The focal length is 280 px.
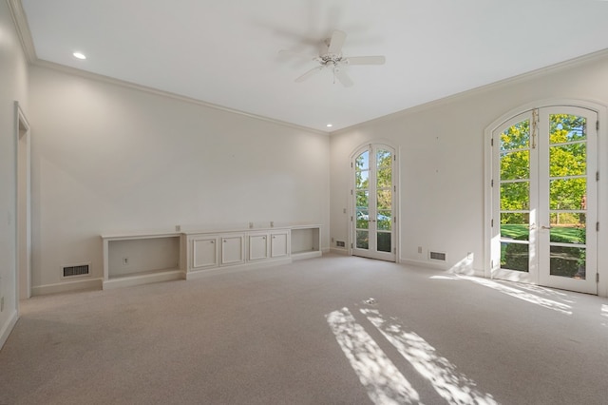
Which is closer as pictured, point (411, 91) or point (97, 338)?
point (97, 338)

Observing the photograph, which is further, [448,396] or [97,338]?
[97,338]

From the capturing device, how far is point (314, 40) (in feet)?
11.1

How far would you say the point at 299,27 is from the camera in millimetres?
3131

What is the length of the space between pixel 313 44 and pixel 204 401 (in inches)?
147

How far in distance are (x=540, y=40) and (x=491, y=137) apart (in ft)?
5.26

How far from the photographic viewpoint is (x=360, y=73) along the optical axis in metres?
4.18

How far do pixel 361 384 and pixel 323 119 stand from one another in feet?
17.9

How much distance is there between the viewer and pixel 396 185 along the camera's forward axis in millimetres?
6020

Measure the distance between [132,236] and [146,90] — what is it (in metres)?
2.43

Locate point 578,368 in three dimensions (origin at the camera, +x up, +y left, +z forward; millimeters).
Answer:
(-1253, -2071, 2096)

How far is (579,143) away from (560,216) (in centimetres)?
105

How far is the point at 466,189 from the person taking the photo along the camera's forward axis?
195 inches

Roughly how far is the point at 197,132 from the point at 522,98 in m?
5.52

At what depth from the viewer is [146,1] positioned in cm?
274

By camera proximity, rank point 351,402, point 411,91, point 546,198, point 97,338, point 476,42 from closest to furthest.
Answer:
point 351,402, point 97,338, point 476,42, point 546,198, point 411,91

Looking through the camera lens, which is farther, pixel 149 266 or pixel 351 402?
pixel 149 266

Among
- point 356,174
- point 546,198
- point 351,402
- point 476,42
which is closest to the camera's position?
point 351,402

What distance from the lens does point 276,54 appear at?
369 centimetres

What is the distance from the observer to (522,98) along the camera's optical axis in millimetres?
4348

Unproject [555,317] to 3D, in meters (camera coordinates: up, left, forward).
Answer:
(-1.26, -2.76, 3.04)

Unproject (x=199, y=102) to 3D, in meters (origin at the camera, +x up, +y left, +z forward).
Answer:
(1.88, 1.97, 5.21)

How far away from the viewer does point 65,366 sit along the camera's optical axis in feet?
6.84
